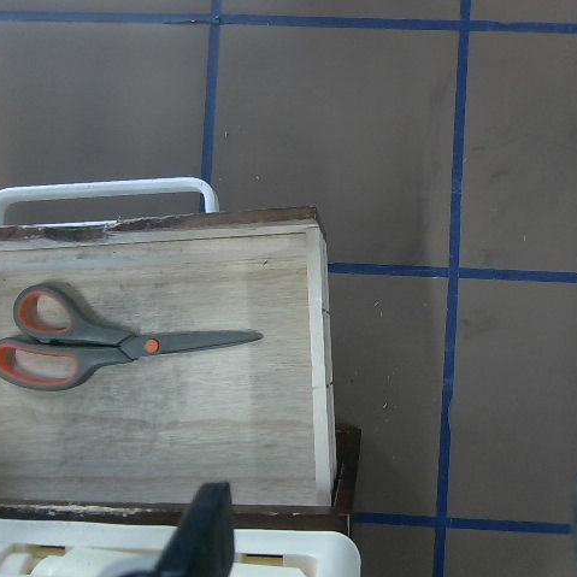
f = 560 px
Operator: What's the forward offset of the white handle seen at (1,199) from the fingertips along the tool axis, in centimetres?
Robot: 24.8 centimetres
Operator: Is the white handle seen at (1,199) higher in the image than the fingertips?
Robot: yes
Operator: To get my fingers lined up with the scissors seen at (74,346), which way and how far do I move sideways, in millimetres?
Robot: left: 227 millimetres
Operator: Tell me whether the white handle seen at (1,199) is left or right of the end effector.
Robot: left
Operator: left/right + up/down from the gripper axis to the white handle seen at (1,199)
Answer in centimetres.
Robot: left: 26.8 centimetres and up: 9.8 centimetres
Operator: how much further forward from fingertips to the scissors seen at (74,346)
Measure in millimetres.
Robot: 259 millimetres
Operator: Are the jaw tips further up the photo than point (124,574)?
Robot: yes
